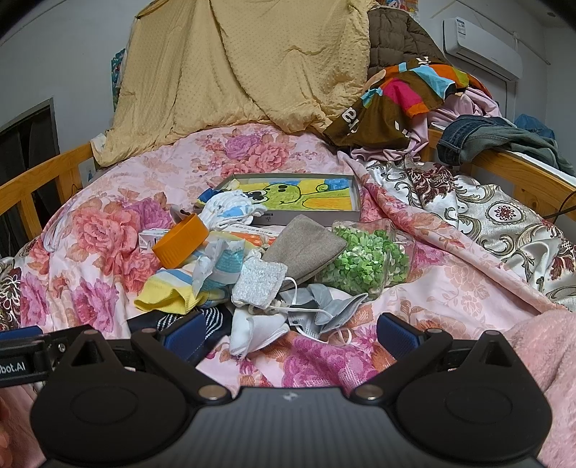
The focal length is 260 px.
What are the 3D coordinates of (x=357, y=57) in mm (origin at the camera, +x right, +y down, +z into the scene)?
(253, -738, 811)

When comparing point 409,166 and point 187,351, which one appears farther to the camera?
point 409,166

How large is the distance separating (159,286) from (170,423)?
30.2cm

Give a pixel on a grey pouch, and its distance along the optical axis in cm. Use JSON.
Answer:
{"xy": [304, 248], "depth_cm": 35.4}

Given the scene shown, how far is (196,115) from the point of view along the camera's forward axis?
907mm

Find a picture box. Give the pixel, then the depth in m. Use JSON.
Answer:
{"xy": [306, 200], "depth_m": 0.645}

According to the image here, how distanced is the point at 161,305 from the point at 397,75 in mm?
932

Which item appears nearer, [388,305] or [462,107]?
[388,305]

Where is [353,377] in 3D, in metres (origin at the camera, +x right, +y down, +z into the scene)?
(0.056, 0.115, 0.216)

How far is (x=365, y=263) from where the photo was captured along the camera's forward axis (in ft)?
1.166

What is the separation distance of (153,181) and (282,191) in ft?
1.177

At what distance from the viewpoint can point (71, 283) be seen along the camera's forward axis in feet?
0.961

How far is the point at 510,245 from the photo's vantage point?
0.349 metres

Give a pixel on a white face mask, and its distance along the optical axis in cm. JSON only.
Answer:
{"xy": [254, 329], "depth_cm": 23.7}

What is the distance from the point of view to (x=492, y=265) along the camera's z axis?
308 mm

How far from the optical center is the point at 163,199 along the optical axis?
22.44 inches

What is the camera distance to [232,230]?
0.442 m

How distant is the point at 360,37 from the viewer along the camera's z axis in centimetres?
77.2

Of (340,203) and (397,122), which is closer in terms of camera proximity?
(340,203)
